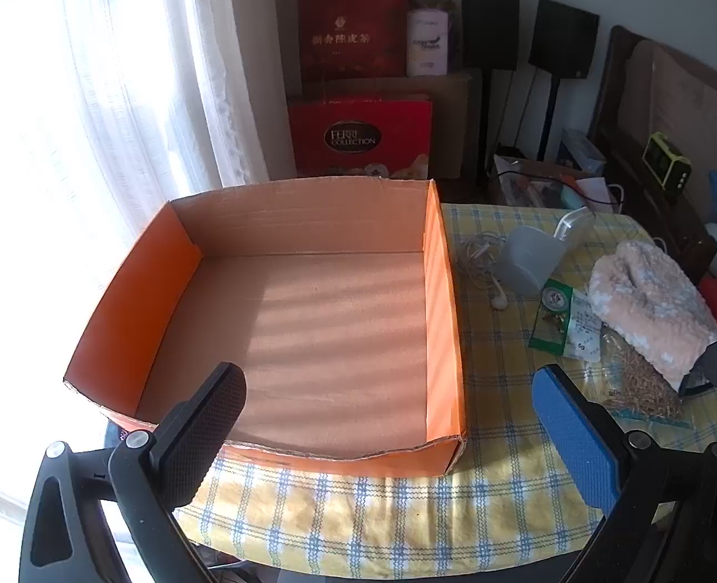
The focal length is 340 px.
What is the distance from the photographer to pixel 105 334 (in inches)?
9.21

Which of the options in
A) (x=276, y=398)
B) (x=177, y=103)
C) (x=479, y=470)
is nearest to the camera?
(x=479, y=470)

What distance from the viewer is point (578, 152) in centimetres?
82.0

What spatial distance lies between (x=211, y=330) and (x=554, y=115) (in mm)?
1180

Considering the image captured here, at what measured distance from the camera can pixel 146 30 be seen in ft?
0.793

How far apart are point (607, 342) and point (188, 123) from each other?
0.559 metres

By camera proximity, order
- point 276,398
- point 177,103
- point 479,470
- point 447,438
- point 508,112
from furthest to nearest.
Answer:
1. point 508,112
2. point 177,103
3. point 276,398
4. point 479,470
5. point 447,438

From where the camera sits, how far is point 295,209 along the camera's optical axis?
1.139 ft

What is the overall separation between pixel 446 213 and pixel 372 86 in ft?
1.298

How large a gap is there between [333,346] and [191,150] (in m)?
0.340

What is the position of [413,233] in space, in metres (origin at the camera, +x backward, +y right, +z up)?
(-0.345, 0.057, 0.060)

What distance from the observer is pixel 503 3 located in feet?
1.690

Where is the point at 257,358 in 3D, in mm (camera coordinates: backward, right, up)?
(-297, -92, -61)

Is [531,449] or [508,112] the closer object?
[531,449]

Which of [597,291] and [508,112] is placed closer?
[597,291]

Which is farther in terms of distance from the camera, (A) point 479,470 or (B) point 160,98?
(B) point 160,98

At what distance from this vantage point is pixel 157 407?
0.265 metres

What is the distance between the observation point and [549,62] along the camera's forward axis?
668 mm

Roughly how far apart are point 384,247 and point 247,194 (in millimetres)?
159

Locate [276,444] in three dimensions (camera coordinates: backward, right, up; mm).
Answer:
(-242, -65, -119)

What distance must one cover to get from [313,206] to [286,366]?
6.40 inches

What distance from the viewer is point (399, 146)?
65.3 cm

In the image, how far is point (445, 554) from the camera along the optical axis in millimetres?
174
